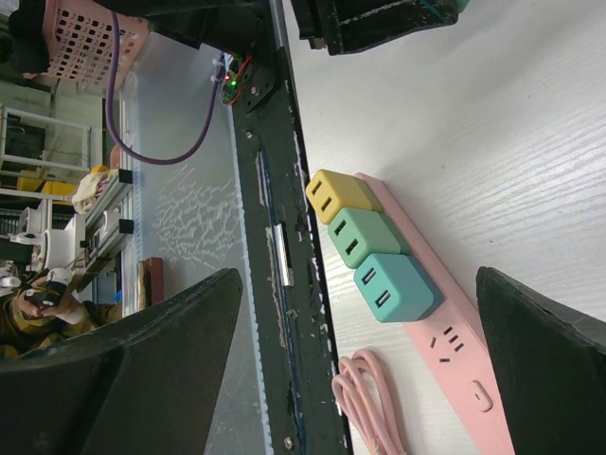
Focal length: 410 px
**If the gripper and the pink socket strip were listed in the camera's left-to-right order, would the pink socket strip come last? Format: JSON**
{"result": "yes"}

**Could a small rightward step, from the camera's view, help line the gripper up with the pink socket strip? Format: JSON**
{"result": "yes"}

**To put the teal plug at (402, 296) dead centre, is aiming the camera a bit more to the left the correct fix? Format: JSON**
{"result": "no"}

